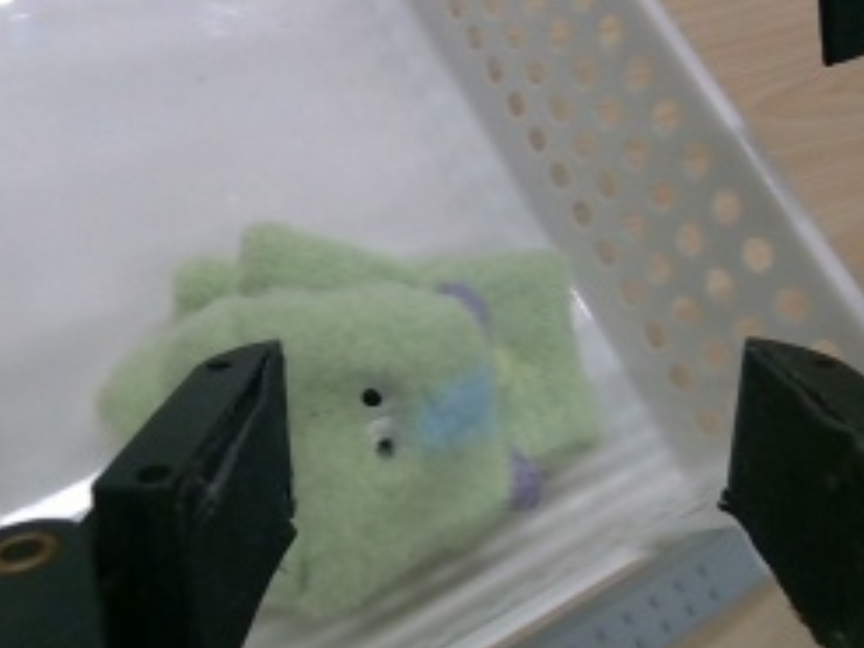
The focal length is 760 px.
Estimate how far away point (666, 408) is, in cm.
23.6
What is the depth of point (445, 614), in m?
0.197
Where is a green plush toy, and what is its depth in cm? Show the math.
Location: (442, 401)
Opposite edges: (267, 225), (453, 547)
Apparent size = √((453 - 267)² + (547 - 225)²) = 372 px
Actual size ≈ 8.6 cm
Depth = focal length · actual size / apparent size = 760 · 8.6 / 372 = 17.6 cm
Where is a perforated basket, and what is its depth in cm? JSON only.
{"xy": [29, 99], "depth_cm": 22.5}
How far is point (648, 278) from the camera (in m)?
0.230
